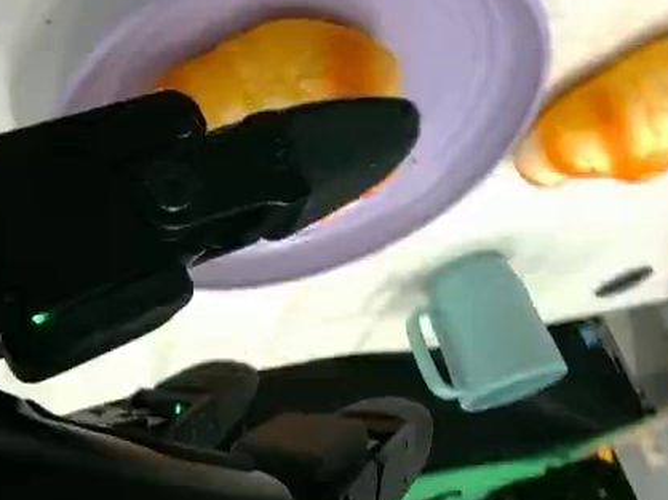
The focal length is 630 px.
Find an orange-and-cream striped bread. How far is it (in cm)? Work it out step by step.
Location: (278, 75)
Endpoints: (157, 88), (387, 48)
Size in pixels = sqrt((387 - 157)^2 + (88 - 48)^2) = 233 px
Real size: about 7.8 cm
Depth = focal length * real size / size in pixels = 630 * 7.8 / 233 = 21.1 cm
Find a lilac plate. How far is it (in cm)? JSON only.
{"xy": [485, 61], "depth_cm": 24.5}
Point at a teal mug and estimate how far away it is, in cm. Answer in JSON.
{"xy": [488, 331], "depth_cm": 42.6}
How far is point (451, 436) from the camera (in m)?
0.938
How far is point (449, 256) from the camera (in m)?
0.435
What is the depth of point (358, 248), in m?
0.334
